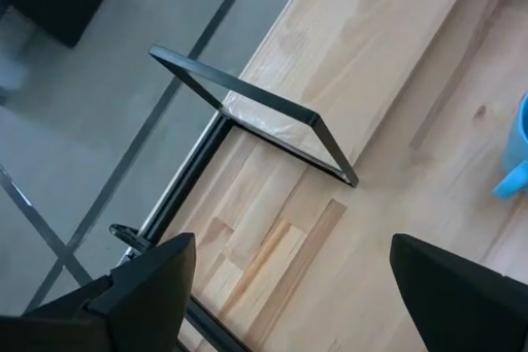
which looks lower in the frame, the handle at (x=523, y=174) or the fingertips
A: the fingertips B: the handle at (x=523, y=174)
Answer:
A
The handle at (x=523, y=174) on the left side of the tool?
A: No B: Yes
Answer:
A
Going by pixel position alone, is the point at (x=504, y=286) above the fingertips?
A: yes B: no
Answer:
B
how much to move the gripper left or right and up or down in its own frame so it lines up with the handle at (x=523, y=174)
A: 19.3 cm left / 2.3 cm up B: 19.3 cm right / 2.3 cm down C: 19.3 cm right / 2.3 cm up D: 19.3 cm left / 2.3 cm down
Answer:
B
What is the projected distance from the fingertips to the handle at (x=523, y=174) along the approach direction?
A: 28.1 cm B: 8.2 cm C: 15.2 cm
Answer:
C
